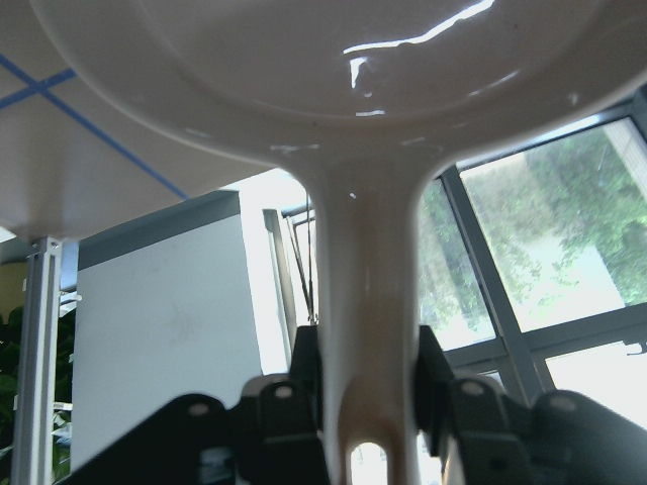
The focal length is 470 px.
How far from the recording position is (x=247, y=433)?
0.10 meters

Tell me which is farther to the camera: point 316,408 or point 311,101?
point 311,101

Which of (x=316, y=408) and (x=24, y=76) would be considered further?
(x=24, y=76)

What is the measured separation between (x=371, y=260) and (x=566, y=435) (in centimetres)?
6.5

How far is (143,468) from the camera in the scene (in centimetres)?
8.3

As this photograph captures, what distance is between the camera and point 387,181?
14.3cm

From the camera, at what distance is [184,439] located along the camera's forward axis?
93 millimetres

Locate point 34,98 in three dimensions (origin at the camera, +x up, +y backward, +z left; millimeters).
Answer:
(154, -511, 322)

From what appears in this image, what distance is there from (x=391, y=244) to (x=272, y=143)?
0.182 feet

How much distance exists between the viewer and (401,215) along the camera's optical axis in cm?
14.0

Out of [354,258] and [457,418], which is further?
[354,258]

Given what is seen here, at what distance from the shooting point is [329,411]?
0.14 metres

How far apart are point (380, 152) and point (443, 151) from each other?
0.063 ft

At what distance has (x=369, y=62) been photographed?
0.18 metres

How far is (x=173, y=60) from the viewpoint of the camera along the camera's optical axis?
18.4 cm

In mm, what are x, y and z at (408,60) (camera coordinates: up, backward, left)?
(70, -183, -30)

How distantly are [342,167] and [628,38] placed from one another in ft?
0.35

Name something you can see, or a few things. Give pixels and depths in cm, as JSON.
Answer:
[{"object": "dustpan", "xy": [304, 71], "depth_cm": 18.7}]
